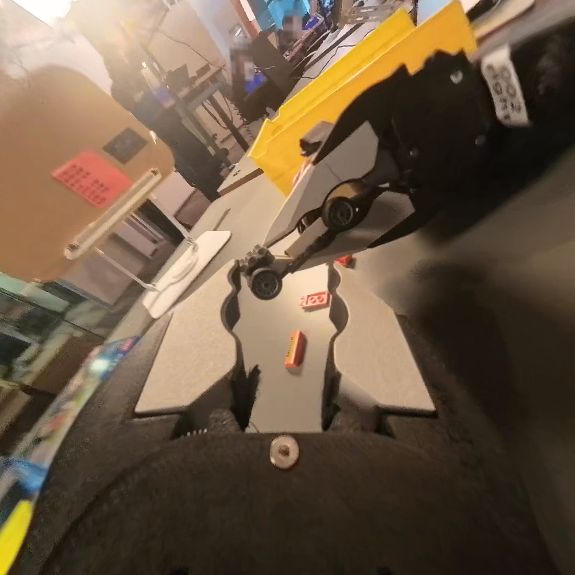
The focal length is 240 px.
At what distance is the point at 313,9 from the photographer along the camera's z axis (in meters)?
4.45

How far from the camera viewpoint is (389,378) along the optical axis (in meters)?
0.07

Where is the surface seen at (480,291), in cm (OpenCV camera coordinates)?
(13.1, 0.3, 16.4)

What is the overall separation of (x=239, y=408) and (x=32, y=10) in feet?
3.11

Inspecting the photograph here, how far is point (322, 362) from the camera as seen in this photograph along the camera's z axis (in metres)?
0.20

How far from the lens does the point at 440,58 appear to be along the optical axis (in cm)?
13.7

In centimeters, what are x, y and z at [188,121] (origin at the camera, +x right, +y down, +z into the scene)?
(-94.4, -157.9, 229.4)

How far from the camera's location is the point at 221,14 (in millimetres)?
4543

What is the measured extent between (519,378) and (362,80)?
34.3cm

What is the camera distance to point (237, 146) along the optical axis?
423.8 centimetres

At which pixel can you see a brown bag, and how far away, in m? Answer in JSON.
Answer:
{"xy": [78, 174], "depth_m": 0.402}

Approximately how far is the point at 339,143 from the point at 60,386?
2.99 metres

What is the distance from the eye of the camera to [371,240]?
175 millimetres

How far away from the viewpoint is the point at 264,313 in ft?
0.93

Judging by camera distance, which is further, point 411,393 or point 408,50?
point 408,50

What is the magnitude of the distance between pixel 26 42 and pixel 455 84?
5.75 m

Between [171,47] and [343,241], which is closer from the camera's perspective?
[343,241]

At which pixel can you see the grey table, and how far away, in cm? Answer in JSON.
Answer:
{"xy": [273, 389], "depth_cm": 20.9}

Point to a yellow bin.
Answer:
(342, 109)

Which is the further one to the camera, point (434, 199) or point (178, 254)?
point (178, 254)
